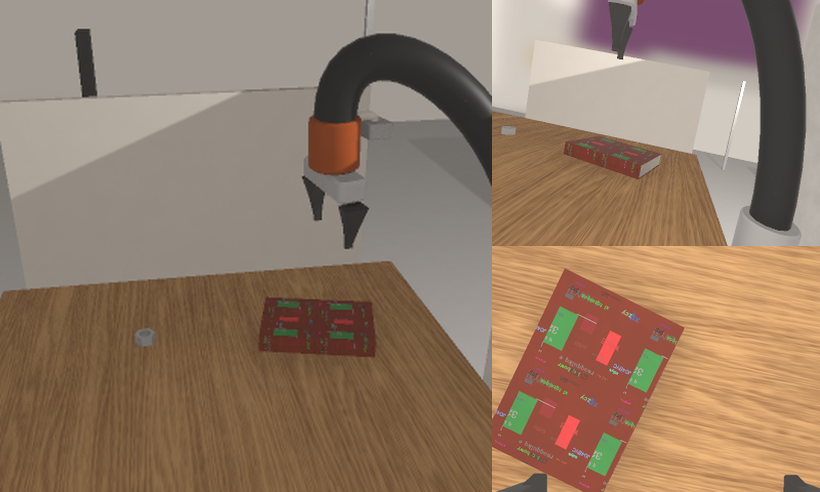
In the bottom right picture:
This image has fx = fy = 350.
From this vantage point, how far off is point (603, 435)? It's roughly 36.5 cm from the lens.
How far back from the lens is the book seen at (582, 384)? It's roughly 36.4 cm from the lens.
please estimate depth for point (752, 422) It's about 38.7 cm away.
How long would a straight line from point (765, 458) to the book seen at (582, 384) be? I'd say 21.9 cm.
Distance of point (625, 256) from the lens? It's roughly 38.7 cm from the lens.
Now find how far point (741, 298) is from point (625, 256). Close to 13.8 cm.
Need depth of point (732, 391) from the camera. Estimated at 38.7 cm.
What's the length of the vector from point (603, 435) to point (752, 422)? Approximately 16.6 cm.
